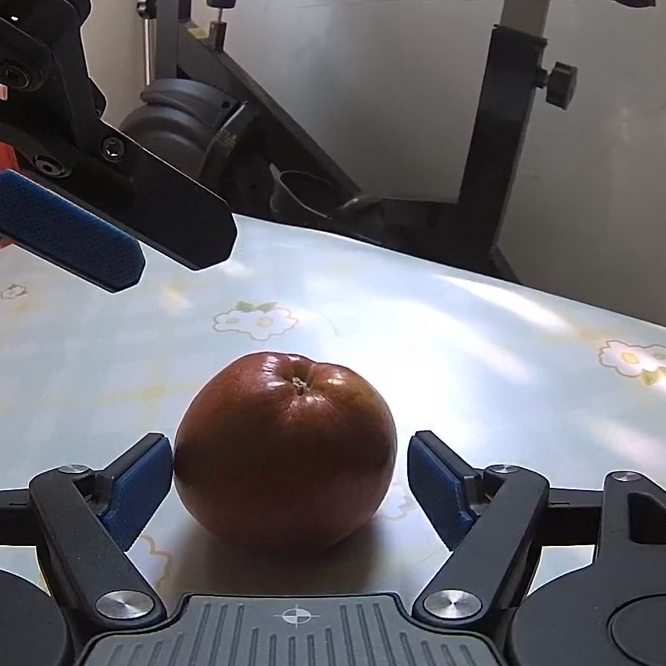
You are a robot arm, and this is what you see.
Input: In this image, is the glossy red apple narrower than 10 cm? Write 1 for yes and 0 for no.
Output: 1
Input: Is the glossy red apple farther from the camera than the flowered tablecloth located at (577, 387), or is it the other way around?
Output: My answer is the flowered tablecloth.
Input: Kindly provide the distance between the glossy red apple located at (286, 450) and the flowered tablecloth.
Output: roughly 15.0 cm
